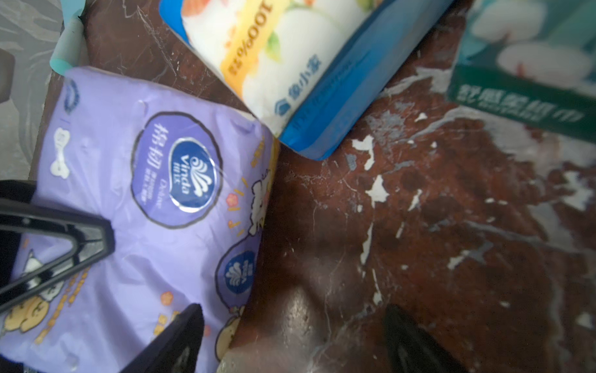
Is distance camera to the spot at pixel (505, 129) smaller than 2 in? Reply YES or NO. NO
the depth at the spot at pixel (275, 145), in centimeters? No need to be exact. 11 cm
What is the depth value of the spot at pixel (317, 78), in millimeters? 68 mm
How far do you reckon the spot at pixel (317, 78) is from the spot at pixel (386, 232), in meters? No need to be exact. 0.07 m
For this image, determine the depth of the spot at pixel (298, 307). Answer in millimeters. 121 mm
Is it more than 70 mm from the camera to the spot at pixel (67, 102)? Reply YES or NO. YES
